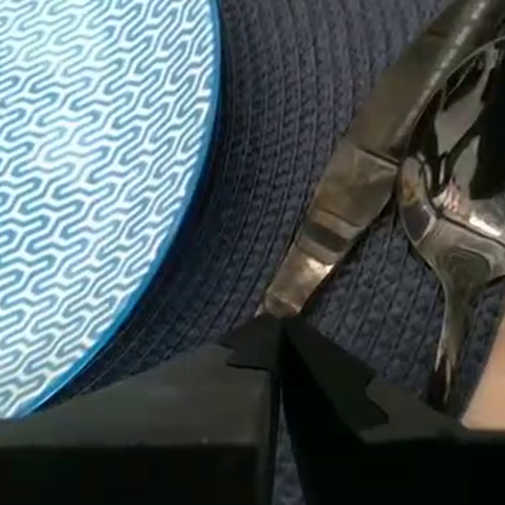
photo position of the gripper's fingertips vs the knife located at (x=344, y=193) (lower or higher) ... Lower.
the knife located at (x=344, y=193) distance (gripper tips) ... 42 mm.
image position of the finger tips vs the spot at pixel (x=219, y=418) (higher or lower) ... Higher.
